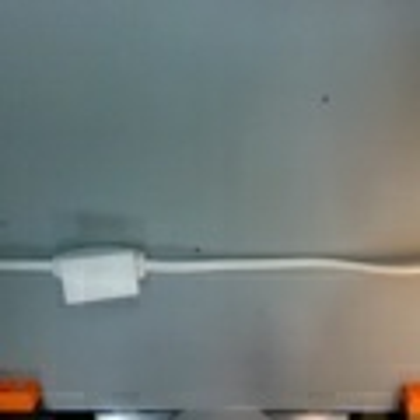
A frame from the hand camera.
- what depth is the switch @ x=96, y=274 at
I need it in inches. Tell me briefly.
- The depth is 12.9 inches.
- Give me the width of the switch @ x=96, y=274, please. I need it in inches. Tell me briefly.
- The switch @ x=96, y=274: about 1.3 inches.
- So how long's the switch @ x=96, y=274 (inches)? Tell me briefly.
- Somewhere around 2.1 inches.
